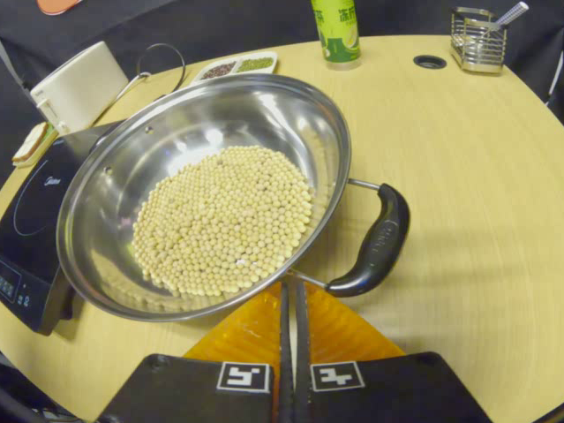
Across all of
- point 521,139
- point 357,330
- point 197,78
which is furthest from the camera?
point 197,78

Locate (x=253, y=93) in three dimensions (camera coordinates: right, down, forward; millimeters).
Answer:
(-29, -134, 262)

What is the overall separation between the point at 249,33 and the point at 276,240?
2.128 ft

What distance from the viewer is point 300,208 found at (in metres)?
0.225

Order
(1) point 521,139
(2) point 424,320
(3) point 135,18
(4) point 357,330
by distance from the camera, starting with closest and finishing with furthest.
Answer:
(4) point 357,330, (2) point 424,320, (1) point 521,139, (3) point 135,18

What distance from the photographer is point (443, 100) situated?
11.47 inches

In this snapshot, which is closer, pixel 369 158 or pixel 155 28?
pixel 369 158

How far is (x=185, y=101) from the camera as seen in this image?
285 millimetres

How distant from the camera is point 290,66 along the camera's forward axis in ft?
1.440

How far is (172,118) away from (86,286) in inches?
8.75

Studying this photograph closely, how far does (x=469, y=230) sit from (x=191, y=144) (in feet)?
0.955

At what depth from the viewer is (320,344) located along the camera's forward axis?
0.311 ft

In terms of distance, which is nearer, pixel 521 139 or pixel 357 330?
pixel 357 330

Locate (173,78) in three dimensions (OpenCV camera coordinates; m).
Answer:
(-0.254, -0.337, 0.549)

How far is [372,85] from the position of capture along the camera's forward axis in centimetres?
34.6

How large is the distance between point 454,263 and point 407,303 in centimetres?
5.0

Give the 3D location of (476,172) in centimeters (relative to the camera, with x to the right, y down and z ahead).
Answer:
(18.2, -3.5, 21.9)

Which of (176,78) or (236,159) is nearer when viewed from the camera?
(236,159)

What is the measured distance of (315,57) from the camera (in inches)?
17.36

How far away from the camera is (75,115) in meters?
0.445

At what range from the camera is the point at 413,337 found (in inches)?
6.22

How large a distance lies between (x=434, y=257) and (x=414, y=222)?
0.038 m

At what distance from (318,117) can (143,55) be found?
2.399ft
